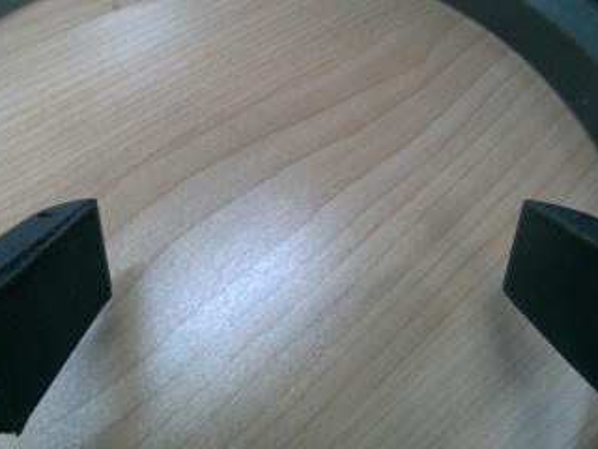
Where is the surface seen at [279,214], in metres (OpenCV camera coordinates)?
(-0.006, -0.003, 0.117)

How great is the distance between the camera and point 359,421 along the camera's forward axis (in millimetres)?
95

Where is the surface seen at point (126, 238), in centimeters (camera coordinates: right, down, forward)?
(-4.7, 0.4, 10.9)

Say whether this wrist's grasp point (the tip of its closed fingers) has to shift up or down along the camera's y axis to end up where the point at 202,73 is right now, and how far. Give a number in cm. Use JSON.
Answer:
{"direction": "up", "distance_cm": 4.7}

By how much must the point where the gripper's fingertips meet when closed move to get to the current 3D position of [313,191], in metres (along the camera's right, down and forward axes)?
(0.003, -0.005, 0.014)

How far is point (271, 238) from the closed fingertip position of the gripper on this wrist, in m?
0.01

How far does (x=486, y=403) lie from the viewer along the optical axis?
0.10 metres

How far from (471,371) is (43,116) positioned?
0.14 metres

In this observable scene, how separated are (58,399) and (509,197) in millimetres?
135

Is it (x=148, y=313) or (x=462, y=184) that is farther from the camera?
(x=462, y=184)

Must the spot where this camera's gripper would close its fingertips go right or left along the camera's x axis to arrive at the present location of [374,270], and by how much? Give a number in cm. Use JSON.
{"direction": "right", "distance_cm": 2.0}

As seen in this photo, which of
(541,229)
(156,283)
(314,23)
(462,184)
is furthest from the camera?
(314,23)

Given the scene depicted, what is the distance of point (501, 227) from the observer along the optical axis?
0.12 meters

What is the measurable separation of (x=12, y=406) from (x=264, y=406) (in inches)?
2.08

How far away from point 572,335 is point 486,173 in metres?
0.07

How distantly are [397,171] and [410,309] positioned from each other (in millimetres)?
44

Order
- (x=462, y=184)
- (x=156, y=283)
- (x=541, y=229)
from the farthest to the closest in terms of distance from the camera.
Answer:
(x=462, y=184), (x=156, y=283), (x=541, y=229)

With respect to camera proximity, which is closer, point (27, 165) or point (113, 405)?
point (113, 405)

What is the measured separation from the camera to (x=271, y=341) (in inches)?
3.98

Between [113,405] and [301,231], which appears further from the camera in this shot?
[301,231]

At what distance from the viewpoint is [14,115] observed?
0.12 meters

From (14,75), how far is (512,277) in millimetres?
158

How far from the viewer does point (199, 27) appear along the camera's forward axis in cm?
14.8

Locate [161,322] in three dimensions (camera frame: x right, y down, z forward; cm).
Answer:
(-3.4, 2.5, 10.0)

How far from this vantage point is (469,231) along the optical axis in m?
0.12

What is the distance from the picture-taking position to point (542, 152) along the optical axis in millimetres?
137

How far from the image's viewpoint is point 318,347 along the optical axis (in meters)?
0.10
